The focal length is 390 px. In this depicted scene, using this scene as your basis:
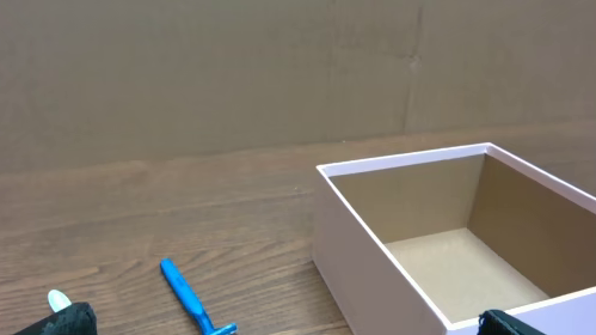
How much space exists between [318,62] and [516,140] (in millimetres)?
367

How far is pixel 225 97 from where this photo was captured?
1.918 ft

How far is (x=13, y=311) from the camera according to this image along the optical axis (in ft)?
1.038

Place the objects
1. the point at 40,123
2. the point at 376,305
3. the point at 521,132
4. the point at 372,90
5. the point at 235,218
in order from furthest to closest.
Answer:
the point at 521,132
the point at 372,90
the point at 40,123
the point at 235,218
the point at 376,305

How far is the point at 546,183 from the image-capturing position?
336 millimetres

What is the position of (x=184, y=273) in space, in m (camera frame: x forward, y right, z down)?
(0.362, -0.108, 0.101)

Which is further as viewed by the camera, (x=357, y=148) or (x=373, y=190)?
(x=357, y=148)

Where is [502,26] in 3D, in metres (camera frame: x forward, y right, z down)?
(0.651, 0.335, -0.230)

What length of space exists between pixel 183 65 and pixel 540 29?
591 millimetres

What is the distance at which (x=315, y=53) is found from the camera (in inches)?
23.27

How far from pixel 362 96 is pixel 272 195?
251 millimetres

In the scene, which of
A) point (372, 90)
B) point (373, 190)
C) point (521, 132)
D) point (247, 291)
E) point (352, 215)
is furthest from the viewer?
point (521, 132)

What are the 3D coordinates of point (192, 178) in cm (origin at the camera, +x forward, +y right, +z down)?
(53.5, -14.6, 1.6)

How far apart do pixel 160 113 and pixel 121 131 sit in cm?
6.4

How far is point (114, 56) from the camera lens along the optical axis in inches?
20.54

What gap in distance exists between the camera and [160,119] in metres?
0.573

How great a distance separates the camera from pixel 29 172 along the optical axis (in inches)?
21.64

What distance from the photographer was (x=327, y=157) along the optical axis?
60.4cm

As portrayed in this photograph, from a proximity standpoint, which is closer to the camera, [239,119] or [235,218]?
[235,218]

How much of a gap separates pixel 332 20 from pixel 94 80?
0.345m

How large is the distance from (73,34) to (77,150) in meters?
0.163

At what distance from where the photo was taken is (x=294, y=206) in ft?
1.557

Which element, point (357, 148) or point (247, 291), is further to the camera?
point (357, 148)
